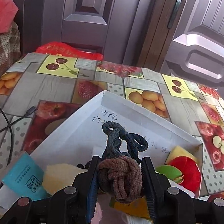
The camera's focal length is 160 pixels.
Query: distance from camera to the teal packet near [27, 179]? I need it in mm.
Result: 156
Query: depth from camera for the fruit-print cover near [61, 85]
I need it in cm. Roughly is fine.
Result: 38
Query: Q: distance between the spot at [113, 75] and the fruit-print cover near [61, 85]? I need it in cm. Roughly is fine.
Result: 16
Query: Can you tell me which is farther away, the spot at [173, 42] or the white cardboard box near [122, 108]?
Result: spot at [173, 42]
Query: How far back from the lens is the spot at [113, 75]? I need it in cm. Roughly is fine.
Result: 47
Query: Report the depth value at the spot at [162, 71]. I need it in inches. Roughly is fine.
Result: 32
